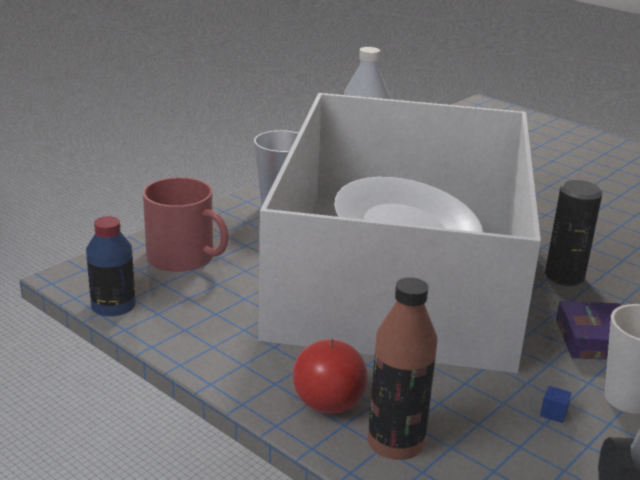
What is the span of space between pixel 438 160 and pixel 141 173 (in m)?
1.881

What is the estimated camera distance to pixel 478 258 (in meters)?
0.978

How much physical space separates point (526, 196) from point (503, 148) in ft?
0.792

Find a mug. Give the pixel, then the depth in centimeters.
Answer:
(181,225), 117.4 centimeters

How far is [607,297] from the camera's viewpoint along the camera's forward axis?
1192 millimetres

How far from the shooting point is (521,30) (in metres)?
4.885

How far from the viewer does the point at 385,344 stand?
2.788 ft

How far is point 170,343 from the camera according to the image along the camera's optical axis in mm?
1061

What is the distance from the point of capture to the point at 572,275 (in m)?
1.201

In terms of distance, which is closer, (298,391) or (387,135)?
(298,391)

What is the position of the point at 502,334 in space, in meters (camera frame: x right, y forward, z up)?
(0.203, 1.017, -0.105)

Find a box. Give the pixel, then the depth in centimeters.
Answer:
(586, 328), 107.2 centimeters

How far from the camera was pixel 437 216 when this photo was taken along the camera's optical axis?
1.224 metres

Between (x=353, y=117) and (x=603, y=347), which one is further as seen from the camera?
(x=353, y=117)

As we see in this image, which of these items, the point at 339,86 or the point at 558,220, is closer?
the point at 558,220

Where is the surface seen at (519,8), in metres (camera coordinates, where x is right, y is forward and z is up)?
(1.159, 5.315, 1.344)

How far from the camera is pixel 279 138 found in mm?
1368

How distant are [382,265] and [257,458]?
97.5cm

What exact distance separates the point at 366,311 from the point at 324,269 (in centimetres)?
6.9
